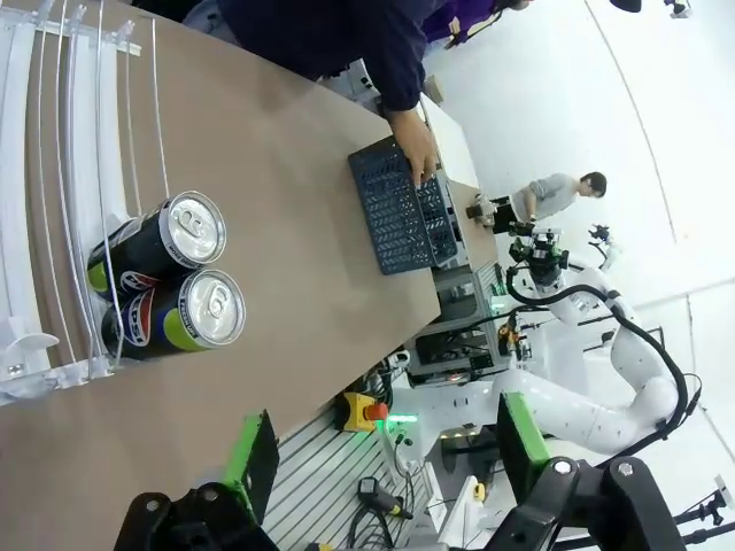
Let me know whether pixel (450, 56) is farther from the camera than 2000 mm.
yep

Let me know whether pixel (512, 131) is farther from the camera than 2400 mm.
yep

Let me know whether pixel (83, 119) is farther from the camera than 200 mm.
yep

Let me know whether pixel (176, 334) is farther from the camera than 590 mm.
nope

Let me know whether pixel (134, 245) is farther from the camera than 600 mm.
nope

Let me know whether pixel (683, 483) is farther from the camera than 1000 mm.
yep

